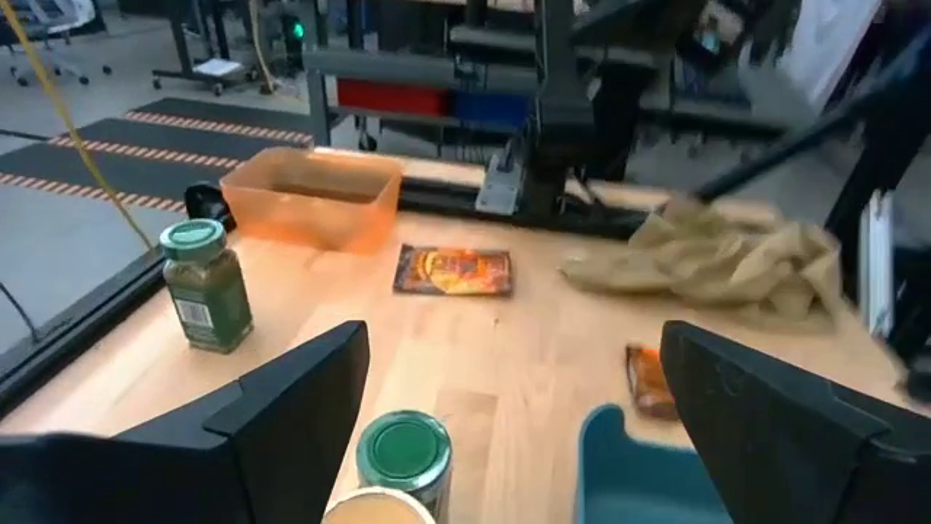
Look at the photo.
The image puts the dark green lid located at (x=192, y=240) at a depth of thirty-five centimetres.
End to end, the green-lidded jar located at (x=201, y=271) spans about eleven centimetres.
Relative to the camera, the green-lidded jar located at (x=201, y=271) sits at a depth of thirty-six centimetres.
